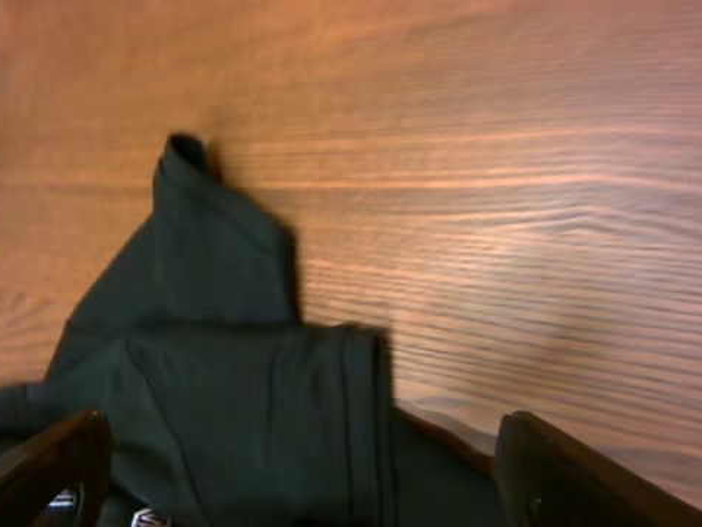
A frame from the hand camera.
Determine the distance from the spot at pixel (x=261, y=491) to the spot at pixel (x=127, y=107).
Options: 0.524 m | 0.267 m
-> 0.267 m
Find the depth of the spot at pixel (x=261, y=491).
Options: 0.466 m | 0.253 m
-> 0.253 m
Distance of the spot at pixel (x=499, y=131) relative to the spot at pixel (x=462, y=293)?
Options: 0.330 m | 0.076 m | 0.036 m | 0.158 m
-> 0.076 m
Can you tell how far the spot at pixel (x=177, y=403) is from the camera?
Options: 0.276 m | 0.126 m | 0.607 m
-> 0.276 m
